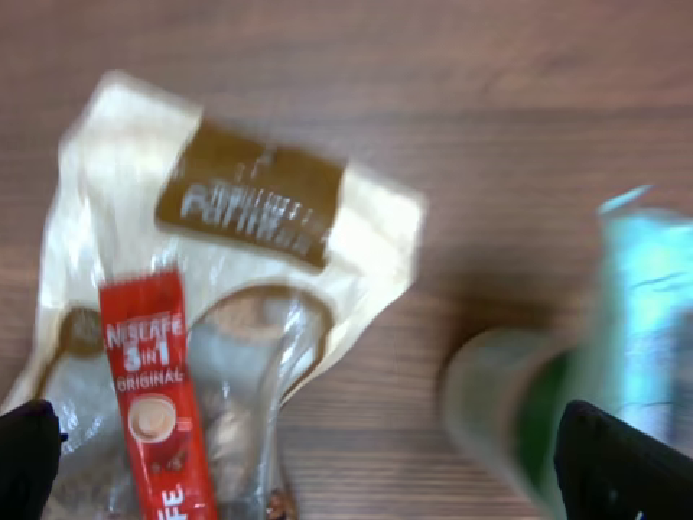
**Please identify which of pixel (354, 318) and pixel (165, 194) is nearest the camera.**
pixel (165, 194)

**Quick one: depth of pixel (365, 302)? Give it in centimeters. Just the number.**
21.5

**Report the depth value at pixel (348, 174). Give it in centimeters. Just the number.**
22.3

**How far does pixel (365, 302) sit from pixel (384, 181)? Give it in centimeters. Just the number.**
6.0

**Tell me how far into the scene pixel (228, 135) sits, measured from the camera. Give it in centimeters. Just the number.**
20.8

